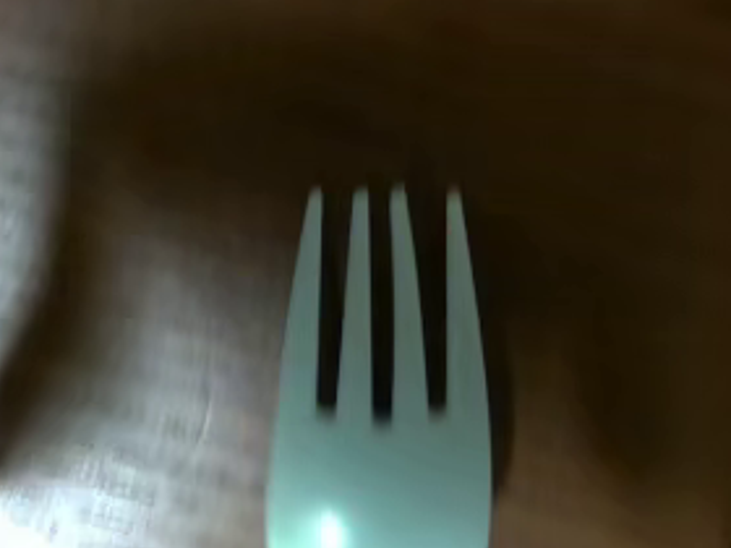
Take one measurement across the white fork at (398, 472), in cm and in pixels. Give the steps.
True size: about 2.6 cm
Opposite edges: (270, 472), (489, 472)
Size in pixels = 489 - 270 = 219 px
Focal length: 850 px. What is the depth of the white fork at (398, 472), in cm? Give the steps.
Distance from the camera = focal length * true size / size in pixels = 850 * 2.6 / 219 = 10.1 cm
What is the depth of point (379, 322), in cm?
9.8
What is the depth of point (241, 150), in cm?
9.4
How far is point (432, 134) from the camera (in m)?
0.093
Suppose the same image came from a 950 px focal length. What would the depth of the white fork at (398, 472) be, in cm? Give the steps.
Distance from the camera = focal length * true size / size in pixels = 950 * 2.6 / 219 = 11.3 cm
